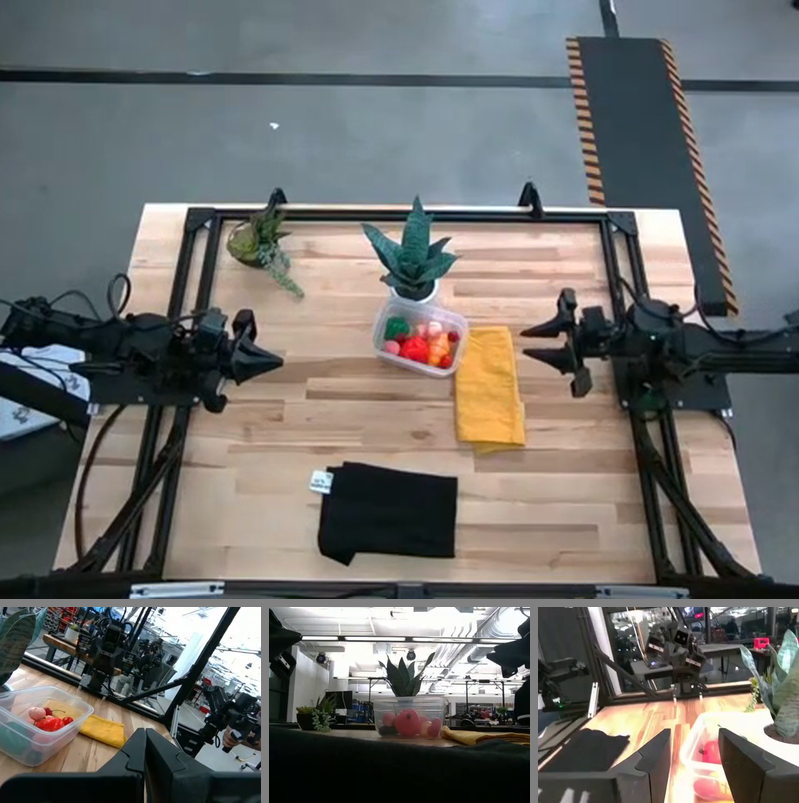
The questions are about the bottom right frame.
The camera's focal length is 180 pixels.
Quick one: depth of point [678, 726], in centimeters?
52.2 centimeters.
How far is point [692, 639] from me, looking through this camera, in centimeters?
55.2 centimeters.
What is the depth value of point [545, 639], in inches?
101.5 inches.
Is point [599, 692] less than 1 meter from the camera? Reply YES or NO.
YES.
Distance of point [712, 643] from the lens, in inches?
65.3 inches.
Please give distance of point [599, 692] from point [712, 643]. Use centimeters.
127.1 centimeters.
